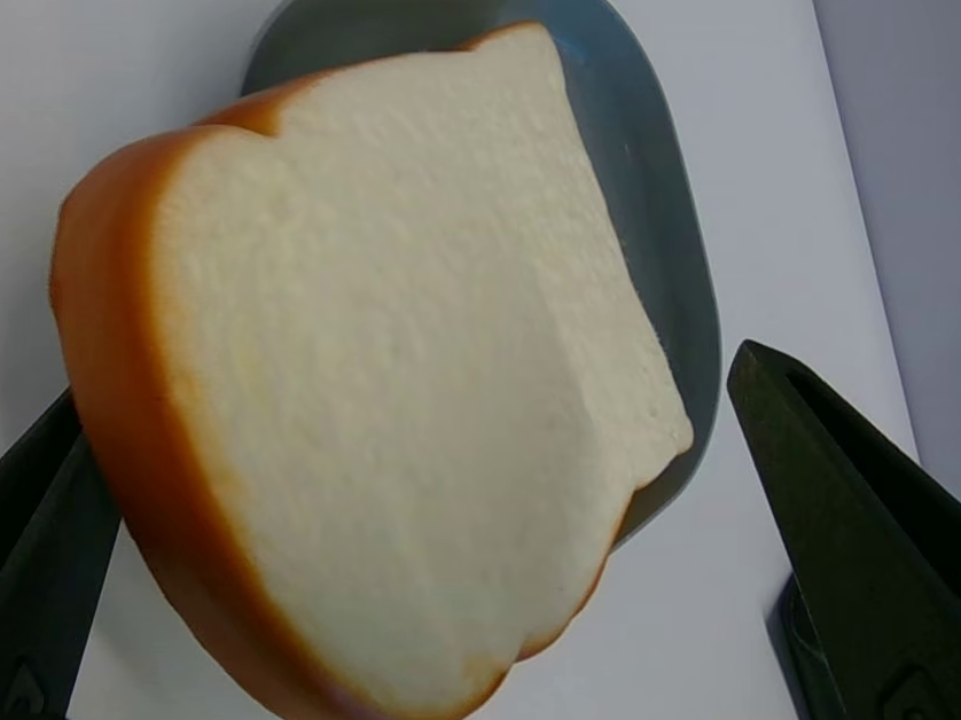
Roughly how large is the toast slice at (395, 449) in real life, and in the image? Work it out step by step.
True size ≈ 9.8 cm
Endpoints: (267, 92), (486, 700)
Size in pixels = √((486 − 267)² + (700 − 92)²) = 646 px
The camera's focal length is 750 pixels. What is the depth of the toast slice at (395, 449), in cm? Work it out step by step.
Depth = focal length × true size ÷ size in pixels = 750 × 9.8 ÷ 646 = 11.4 cm
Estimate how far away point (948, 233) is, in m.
0.317
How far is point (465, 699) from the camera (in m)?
0.113
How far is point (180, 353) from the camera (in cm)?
8.7
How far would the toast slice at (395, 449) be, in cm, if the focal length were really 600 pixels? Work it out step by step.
Depth = focal length × true size ÷ size in pixels = 600 × 9.8 ÷ 646 = 9.1 cm
